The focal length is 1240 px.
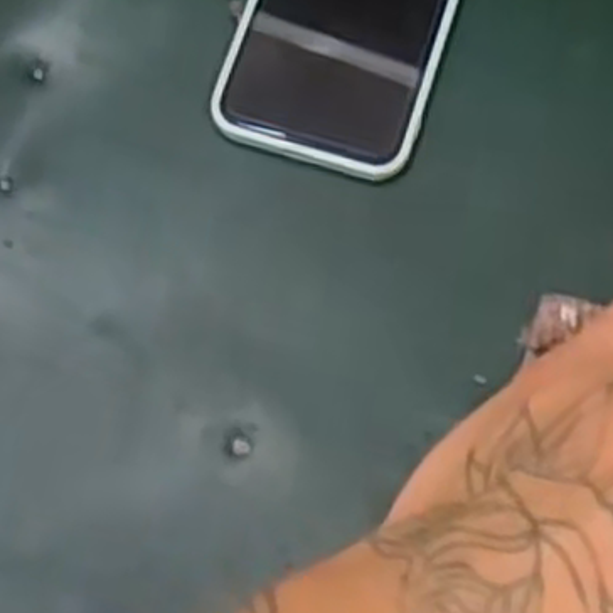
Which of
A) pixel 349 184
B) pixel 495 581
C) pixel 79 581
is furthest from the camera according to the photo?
pixel 349 184

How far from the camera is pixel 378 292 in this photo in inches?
17.16

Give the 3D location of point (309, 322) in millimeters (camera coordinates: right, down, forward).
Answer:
(1, 5, 434)

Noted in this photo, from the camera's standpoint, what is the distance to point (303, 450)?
422 mm

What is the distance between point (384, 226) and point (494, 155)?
1.85 inches

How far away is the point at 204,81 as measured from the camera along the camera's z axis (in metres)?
0.447

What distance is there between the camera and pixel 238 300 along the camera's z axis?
436 mm

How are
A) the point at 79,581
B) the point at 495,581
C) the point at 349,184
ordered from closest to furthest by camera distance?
the point at 495,581 < the point at 79,581 < the point at 349,184

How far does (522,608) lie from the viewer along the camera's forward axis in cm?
32.1

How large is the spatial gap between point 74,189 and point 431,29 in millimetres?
142

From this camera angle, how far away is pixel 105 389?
0.424 metres

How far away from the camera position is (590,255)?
43.6 centimetres

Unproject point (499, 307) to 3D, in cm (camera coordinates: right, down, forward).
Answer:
(6.7, 0.0, 43.4)

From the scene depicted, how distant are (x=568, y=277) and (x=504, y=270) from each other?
0.072 ft

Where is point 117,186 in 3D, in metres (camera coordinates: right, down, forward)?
(-0.068, -0.043, 0.442)

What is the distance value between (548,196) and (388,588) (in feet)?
0.547

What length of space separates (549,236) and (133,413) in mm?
156

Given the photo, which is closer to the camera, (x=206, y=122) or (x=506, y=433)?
(x=506, y=433)

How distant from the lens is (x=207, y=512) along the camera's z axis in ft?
1.355

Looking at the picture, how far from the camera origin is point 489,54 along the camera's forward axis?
1.475 feet

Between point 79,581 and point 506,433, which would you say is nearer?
point 506,433

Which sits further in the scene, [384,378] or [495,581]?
[384,378]

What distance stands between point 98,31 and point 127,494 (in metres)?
0.169
